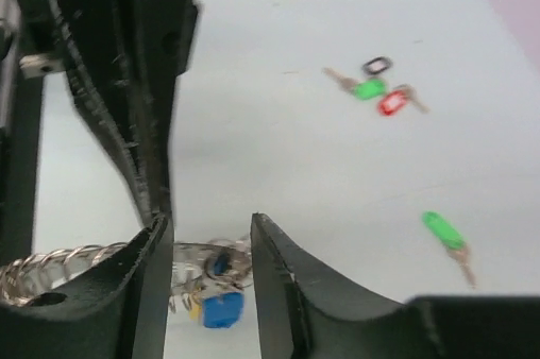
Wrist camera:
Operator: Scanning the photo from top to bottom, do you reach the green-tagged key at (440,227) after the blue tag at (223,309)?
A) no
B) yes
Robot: A)
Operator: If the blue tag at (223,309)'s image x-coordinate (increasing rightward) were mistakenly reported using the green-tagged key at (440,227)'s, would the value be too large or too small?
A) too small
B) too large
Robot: B)
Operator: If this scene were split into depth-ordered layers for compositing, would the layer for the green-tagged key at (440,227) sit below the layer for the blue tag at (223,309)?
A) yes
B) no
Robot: A)
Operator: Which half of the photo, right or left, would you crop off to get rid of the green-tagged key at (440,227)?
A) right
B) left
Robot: A)
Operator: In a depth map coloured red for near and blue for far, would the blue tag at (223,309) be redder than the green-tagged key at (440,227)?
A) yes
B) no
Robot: A)
